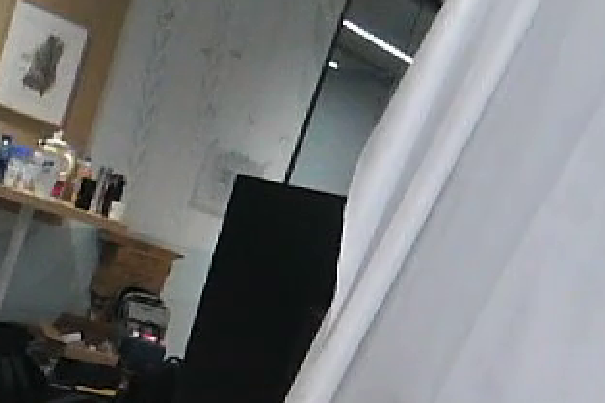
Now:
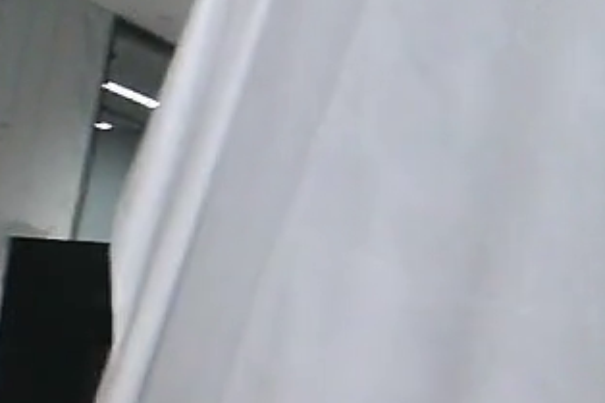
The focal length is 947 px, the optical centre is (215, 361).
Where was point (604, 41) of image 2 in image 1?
out of view
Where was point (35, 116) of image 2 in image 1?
[271, 43]
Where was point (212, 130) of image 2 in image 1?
[476, 93]
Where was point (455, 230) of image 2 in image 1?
out of view
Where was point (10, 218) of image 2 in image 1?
[229, 149]
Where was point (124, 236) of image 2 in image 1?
[361, 197]
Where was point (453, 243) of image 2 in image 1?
out of view
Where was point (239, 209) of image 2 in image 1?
[492, 183]
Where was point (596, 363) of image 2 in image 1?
out of view
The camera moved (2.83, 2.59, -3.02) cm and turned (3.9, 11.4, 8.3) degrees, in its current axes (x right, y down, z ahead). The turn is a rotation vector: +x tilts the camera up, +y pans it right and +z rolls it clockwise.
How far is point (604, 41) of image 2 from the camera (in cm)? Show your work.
Match in image 1: out of view, so can't triangulate
Depth ≈ 67.8 cm
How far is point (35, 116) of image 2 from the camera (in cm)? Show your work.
Match in image 1: (271, 43)
Lens distortion: small
Corrected for the turn = (271, 43) rotated by (-3.9, -11.4, -8.3) degrees = (41, 119)
Shift in x = 41 - 35 = 6 px, too small to triangulate
Depth ≈ 547.7 cm
